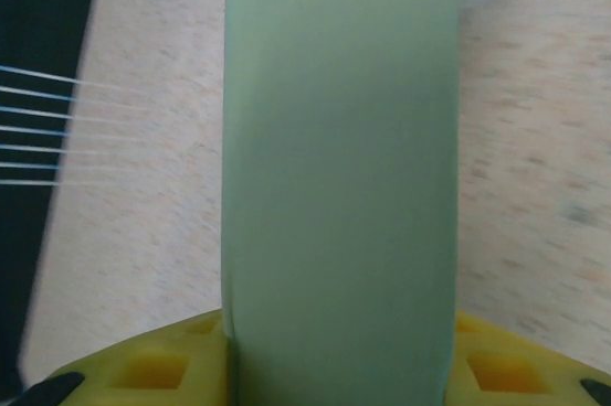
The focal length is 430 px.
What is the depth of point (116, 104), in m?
0.349
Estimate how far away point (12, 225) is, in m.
0.432
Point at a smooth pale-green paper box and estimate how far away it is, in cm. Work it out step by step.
Location: (341, 18)
Edges: (224, 172), (456, 174)
Span in the image = sqrt((456 - 224)**2 + (174 - 172)**2) = 232 px
Physical span ~ 3.7 cm
Depth = focal length * physical span / span in the image = 430 * 3.7 / 232 = 6.9 cm
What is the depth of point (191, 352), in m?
0.071
